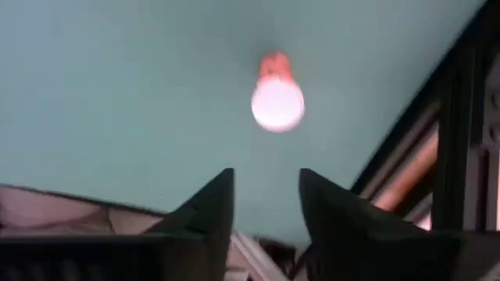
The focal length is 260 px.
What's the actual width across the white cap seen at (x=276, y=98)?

About 25 mm

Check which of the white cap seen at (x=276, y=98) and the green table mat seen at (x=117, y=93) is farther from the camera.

The green table mat

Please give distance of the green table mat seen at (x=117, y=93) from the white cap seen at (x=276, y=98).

About 131 mm

